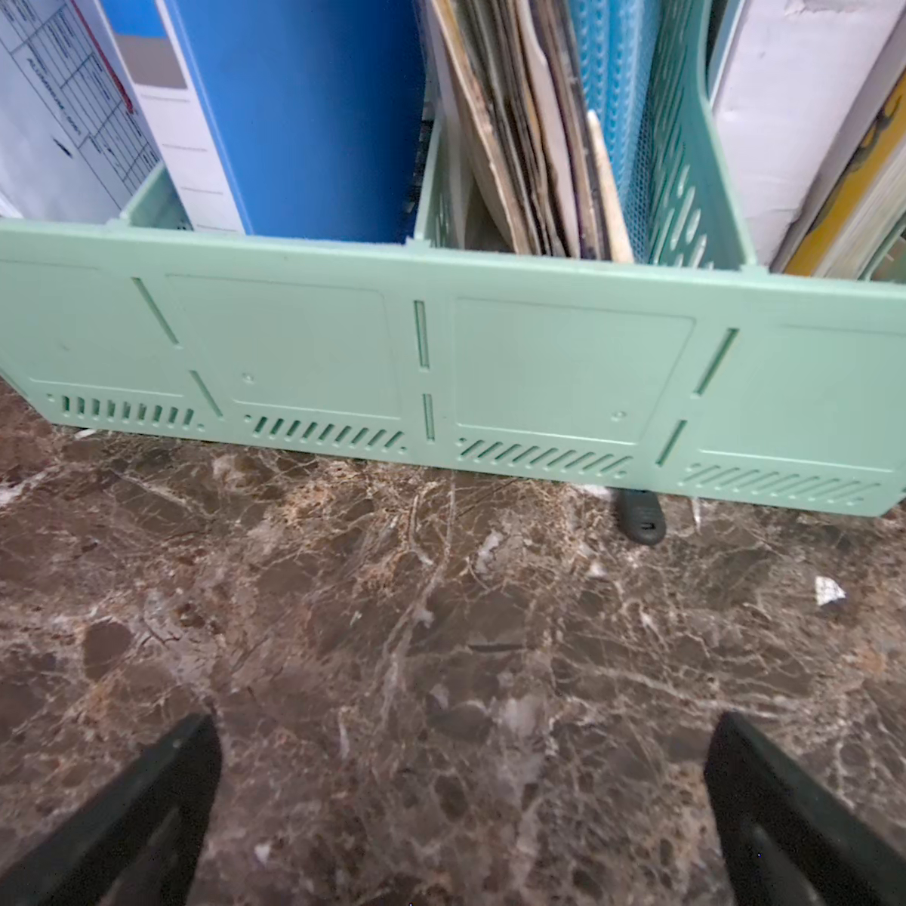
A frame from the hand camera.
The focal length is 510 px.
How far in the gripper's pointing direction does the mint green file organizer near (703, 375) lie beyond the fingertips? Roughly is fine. 7 centimeters
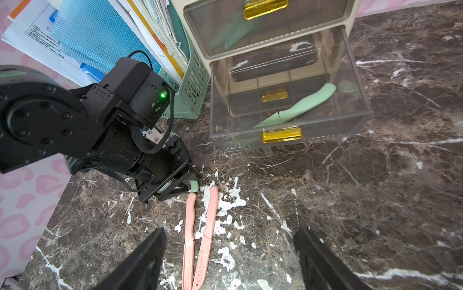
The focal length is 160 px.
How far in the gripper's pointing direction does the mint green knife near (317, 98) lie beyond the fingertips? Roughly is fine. 19 centimeters
